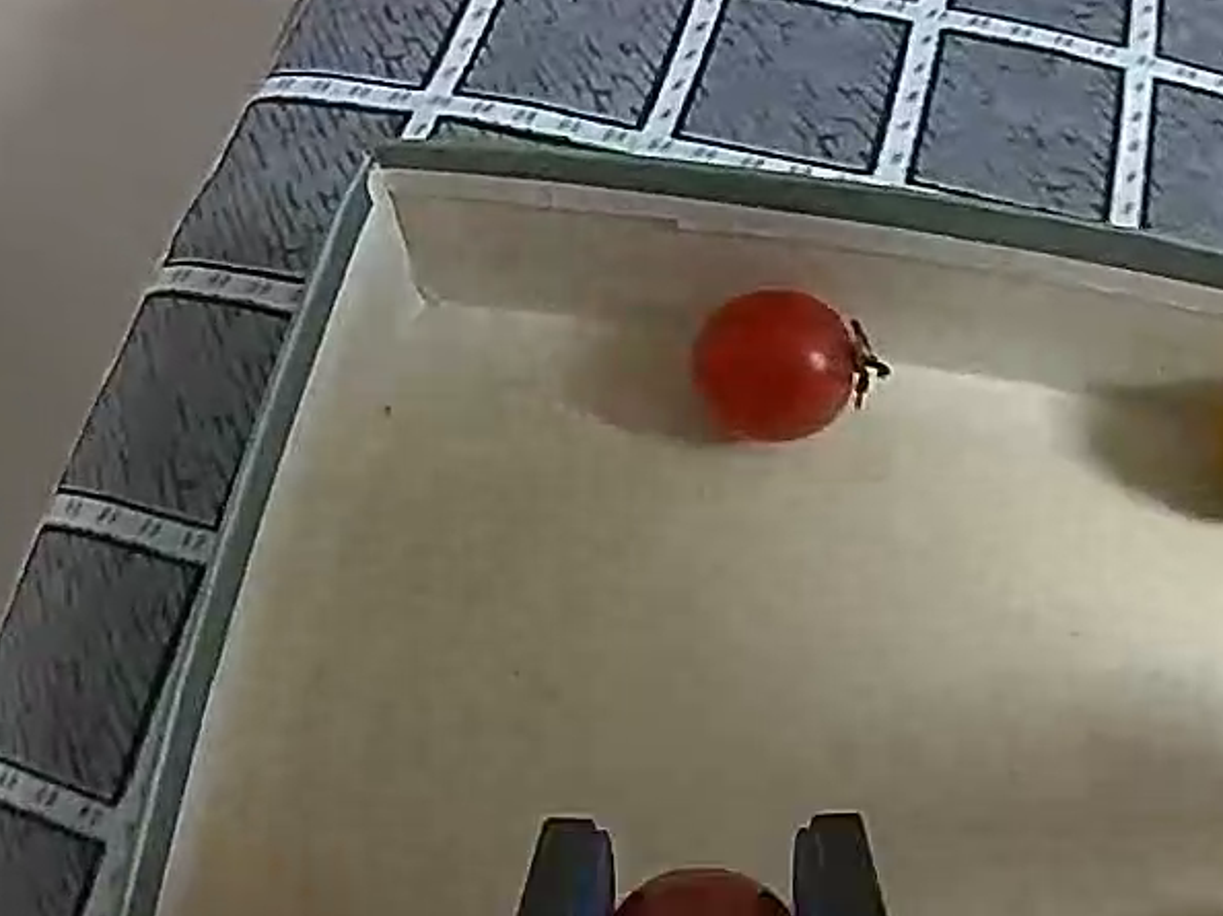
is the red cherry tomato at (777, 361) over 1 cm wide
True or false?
true
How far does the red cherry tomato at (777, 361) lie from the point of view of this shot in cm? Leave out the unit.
17.0
